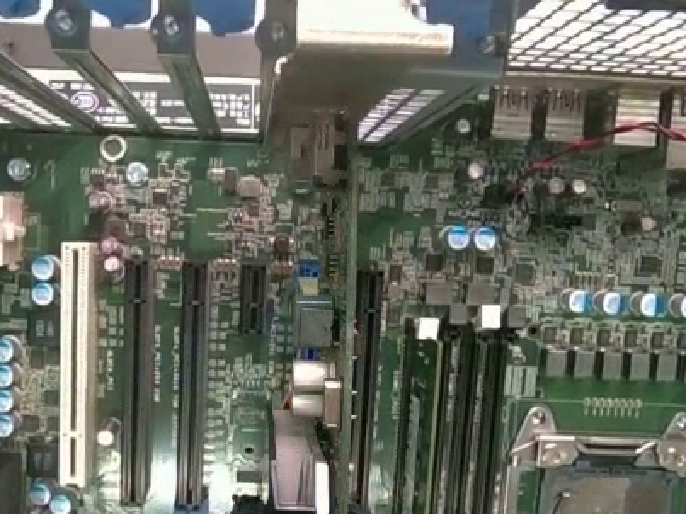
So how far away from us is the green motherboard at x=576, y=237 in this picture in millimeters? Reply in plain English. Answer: The depth of the green motherboard at x=576, y=237 is 254 millimeters.
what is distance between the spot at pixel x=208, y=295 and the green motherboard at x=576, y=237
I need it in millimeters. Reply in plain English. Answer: Taking depth into account, the spot at pixel x=208, y=295 and the green motherboard at x=576, y=237 are 134 millimeters apart.
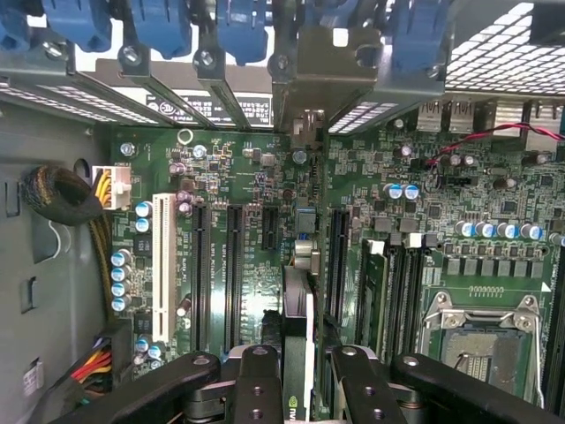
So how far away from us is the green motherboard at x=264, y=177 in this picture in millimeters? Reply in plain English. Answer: The depth of the green motherboard at x=264, y=177 is 204 millimeters.
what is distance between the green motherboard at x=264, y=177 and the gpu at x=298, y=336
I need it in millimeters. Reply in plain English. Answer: Taking depth into account, the green motherboard at x=264, y=177 and the gpu at x=298, y=336 are 99 millimeters apart.
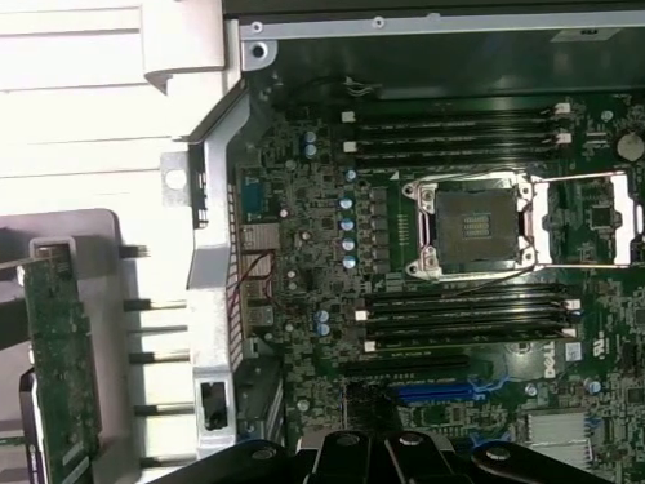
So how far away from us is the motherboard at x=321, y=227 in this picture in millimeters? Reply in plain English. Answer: The depth of the motherboard at x=321, y=227 is 358 millimeters.
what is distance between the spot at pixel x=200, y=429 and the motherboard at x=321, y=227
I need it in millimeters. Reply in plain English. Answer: Taking depth into account, the spot at pixel x=200, y=429 and the motherboard at x=321, y=227 are 178 millimeters apart.
